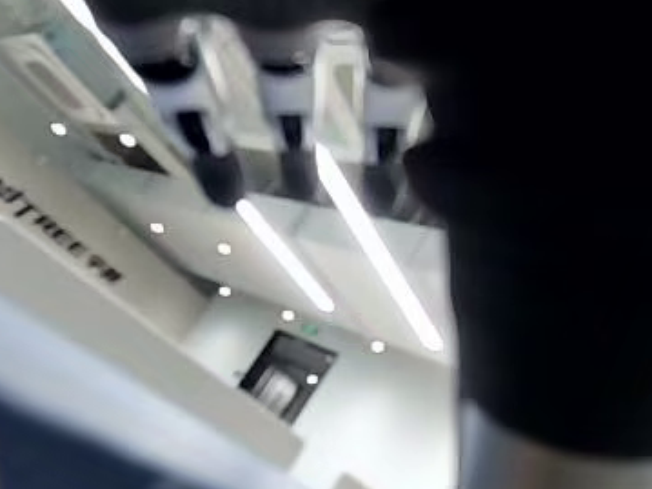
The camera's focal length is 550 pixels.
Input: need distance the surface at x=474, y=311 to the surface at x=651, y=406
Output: 1.8cm.
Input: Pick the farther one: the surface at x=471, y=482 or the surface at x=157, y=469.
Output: The surface at x=157, y=469.
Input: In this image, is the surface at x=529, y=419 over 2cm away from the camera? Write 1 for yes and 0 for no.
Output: 1
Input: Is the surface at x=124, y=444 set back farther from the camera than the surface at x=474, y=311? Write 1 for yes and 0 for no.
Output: 1
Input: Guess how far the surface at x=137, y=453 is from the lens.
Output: 9.1cm.
